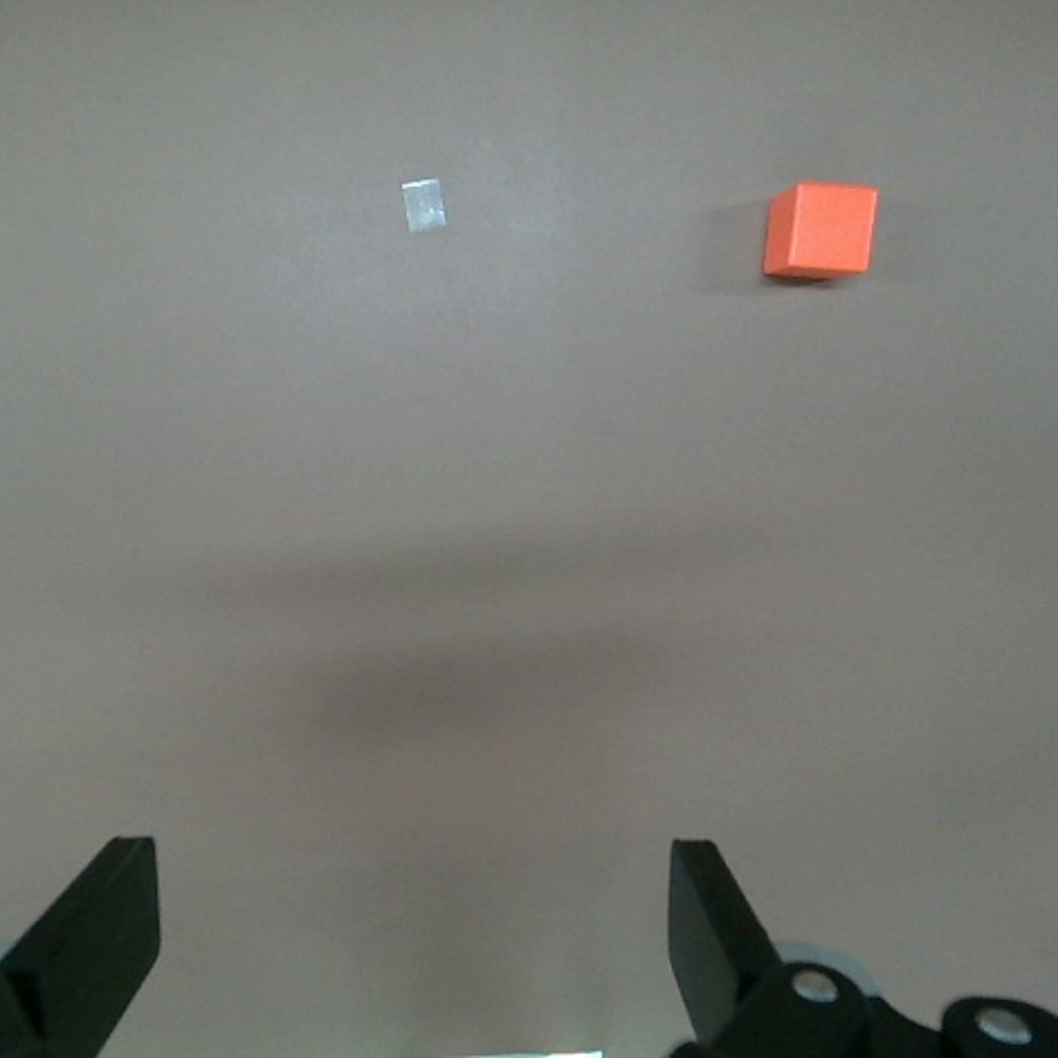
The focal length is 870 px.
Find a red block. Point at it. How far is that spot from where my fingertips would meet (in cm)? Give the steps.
Where the fingertips would meet: pixel (417, 857), depth ≈ 16.4 cm
Red block: pixel (821, 221), depth ≈ 51.6 cm
Forward = object depth - fingertip depth = 51.6 - 16.4 = 35.2 cm
Right of the fingertips ≈ 21.8 cm
Down from the fingertips ≈ -24.5 cm
Total distance = √(forward² + right² + down²) = √(35.2² + 21.8² + (-24.5)²) = 48.1 cm
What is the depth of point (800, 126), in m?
0.551
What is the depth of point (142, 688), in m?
0.622
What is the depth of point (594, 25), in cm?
53.7
